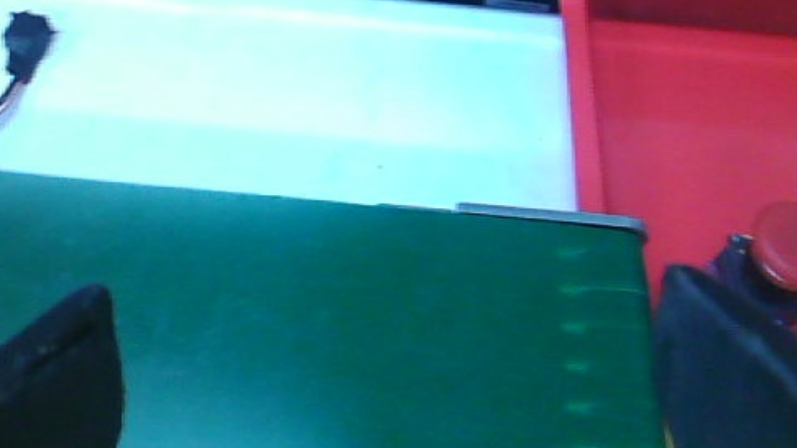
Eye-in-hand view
Q1. How much does the wrist need to advance for the fingertips to be even with the red tray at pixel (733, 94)? Use centimeters. Round it. Leave out the unit.
A1. 34

Q2. how much left or right till im lined up with the small black connector at pixel (28, 36)
Use centimeters. Round it.
A2. left: 20

Q3. Should you shift left or right to be lined up with the red tray?
A3. right

